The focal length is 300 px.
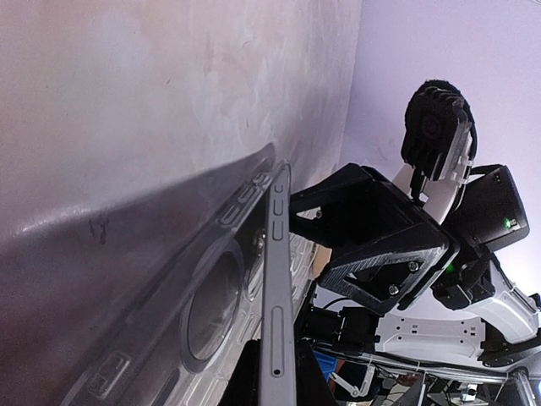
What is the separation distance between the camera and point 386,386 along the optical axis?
2.455 ft

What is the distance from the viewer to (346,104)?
49.4cm

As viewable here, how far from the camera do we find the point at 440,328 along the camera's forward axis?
0.43 metres

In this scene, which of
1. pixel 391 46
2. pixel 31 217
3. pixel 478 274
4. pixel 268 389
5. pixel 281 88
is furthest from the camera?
pixel 391 46

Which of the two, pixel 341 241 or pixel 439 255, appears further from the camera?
pixel 341 241

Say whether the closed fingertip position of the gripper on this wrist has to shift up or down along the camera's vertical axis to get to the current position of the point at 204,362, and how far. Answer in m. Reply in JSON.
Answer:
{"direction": "down", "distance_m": 0.021}

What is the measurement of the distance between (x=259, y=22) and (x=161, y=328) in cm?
11.2

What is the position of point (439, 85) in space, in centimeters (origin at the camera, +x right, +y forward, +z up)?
(10.9, 16.4, 7.7)

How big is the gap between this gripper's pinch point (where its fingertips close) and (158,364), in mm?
39

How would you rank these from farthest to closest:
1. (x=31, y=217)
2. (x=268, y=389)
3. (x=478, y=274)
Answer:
(x=478, y=274) → (x=268, y=389) → (x=31, y=217)

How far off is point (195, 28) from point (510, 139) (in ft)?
2.30

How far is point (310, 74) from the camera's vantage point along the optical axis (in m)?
0.20

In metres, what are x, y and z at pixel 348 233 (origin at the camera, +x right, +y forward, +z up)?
(0.059, 0.221, -0.023)

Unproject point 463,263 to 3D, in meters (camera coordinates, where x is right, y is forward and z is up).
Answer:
(0.176, 0.231, -0.055)

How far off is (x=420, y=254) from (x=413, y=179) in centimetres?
5.8

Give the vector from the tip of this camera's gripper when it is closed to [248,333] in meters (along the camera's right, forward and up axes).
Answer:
(-0.016, 0.088, -0.034)

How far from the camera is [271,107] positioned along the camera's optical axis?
0.14 metres

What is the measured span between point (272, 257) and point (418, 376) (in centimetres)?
89.5

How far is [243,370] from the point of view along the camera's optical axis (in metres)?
0.07

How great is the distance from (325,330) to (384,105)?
1.519 feet

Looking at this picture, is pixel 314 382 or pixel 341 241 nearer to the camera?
pixel 314 382

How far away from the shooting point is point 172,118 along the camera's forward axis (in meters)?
0.07

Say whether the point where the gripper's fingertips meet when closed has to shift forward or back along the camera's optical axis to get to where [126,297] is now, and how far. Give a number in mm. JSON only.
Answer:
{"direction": "back", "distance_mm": 29}

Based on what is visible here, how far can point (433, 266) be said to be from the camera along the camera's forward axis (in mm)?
172

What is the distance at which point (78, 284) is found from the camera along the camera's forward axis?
5.0 centimetres

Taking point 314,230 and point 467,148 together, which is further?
point 314,230

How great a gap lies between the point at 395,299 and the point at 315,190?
3.44 inches
